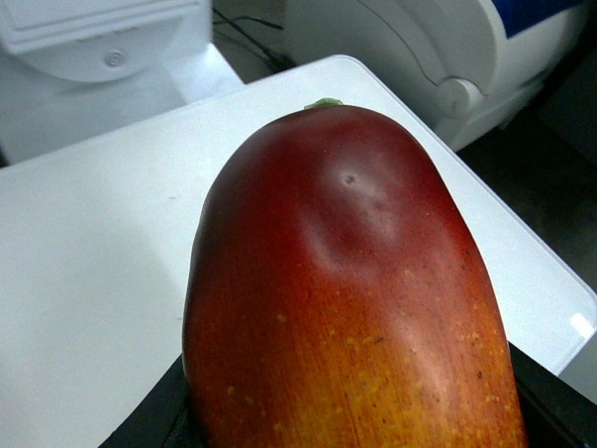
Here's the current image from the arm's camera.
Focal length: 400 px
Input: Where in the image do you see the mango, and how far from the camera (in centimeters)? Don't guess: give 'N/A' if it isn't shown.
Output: [348, 304], 6 centimetres
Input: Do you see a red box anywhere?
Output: Nope.
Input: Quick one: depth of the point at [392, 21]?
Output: 32 centimetres.
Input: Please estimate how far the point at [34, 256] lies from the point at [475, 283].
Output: 24 centimetres.
